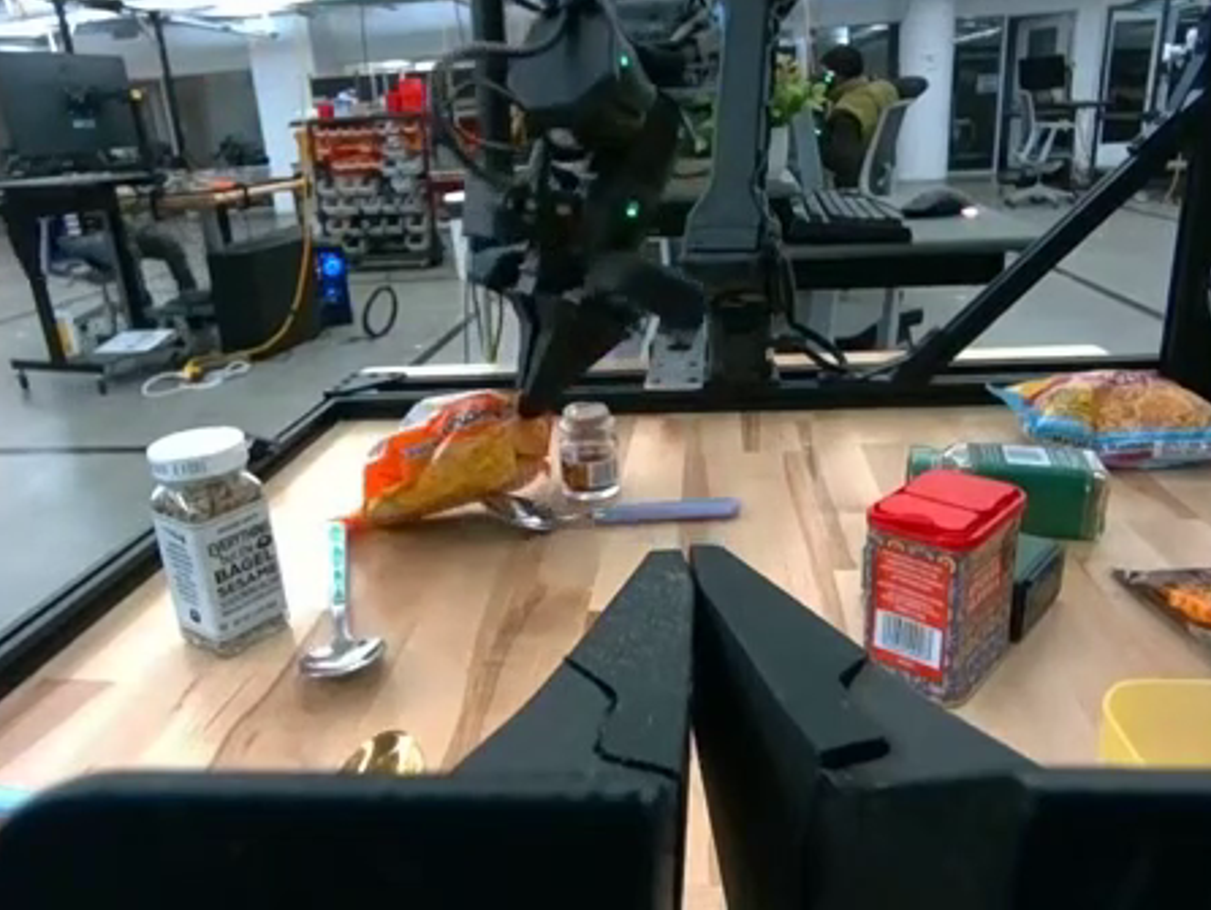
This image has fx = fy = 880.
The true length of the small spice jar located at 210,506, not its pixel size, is 4.5 inches.
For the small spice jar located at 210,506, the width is 2.1 inches.
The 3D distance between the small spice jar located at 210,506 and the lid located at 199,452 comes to 1.1 inches.
